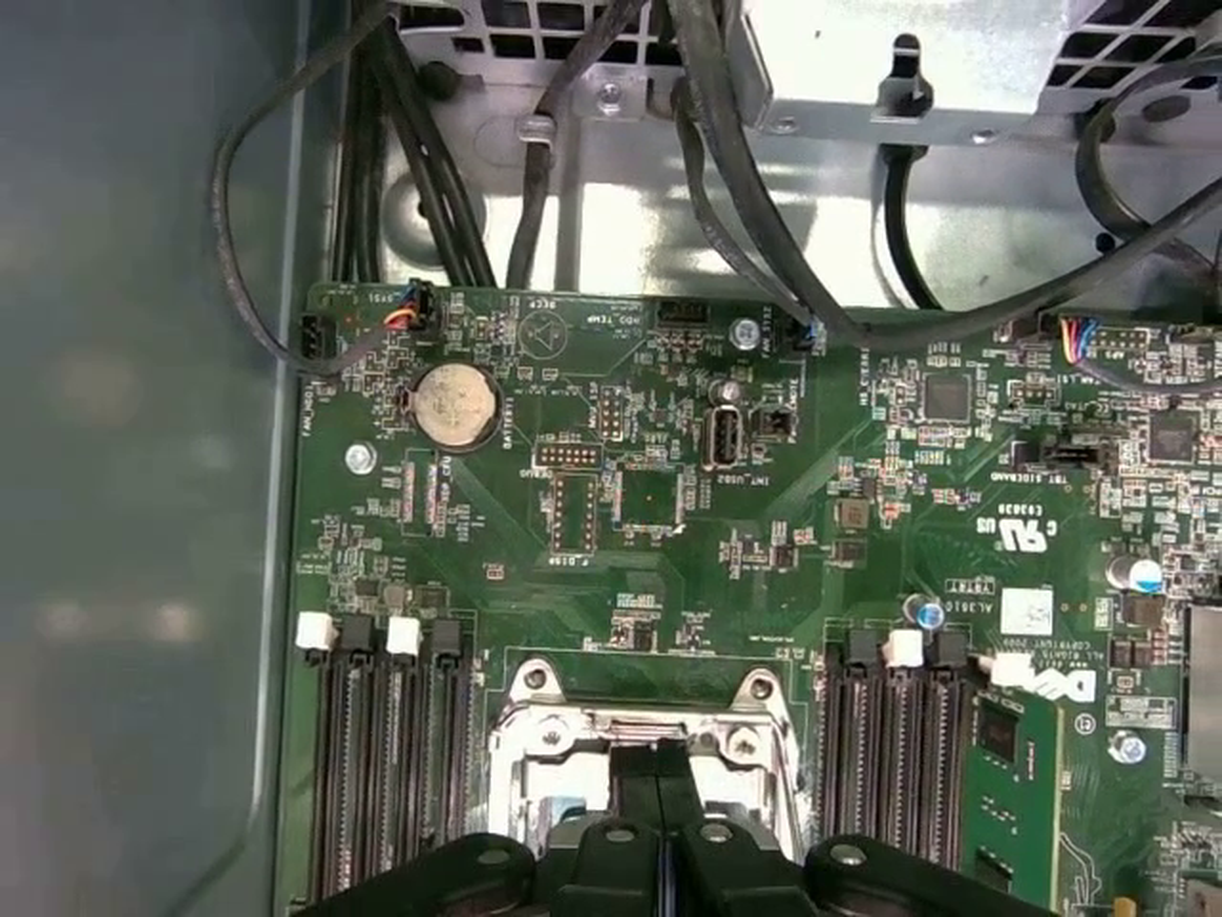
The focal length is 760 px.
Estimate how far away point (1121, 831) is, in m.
0.187
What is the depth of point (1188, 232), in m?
0.190
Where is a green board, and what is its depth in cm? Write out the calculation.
Position in the image: (587, 539)
Endpoints: (294, 542), (1180, 636)
Size in the image = √((1180 - 294)² + (636 - 542)²) = 891 px
Actual size ≈ 22.4 cm
Distance from the camera = focal length · actual size / size in the image = 760 · 22.4 / 891 = 19.1 cm
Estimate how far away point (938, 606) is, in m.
0.181
